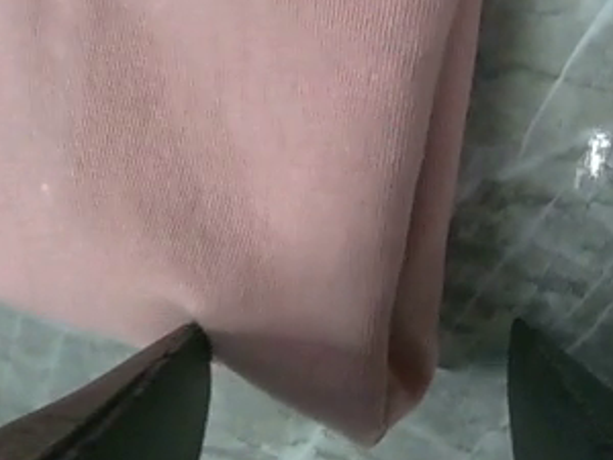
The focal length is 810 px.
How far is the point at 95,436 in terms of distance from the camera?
0.095 m

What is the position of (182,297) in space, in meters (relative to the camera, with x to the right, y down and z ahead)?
(-0.022, 0.012, 0.148)

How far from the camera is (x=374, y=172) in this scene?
0.124m

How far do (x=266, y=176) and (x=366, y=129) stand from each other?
21 mm

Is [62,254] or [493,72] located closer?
[493,72]

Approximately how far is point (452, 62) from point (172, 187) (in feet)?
0.178

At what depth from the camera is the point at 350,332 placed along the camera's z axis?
134 mm

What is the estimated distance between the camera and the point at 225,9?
5.13 inches

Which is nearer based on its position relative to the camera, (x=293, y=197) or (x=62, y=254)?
(x=293, y=197)

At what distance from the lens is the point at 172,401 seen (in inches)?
4.85

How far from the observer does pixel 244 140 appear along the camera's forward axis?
13.6 cm

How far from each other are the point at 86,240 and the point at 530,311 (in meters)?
0.084

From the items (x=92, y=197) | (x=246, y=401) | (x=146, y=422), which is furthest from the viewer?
(x=246, y=401)

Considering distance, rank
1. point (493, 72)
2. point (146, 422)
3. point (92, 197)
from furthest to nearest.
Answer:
point (92, 197) → point (493, 72) → point (146, 422)

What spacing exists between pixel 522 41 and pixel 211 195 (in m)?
0.058

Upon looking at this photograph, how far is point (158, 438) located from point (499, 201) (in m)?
0.069

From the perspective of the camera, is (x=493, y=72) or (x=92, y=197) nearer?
(x=493, y=72)

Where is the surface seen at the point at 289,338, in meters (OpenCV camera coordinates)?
(-0.003, 0.019, 0.141)

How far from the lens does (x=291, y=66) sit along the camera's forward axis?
12.7 cm

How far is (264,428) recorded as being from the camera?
0.195 metres

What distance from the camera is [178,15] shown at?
0.446 ft

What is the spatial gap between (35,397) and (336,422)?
0.135 meters

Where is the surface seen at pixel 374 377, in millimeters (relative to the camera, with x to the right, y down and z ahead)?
(12, 25, 137)
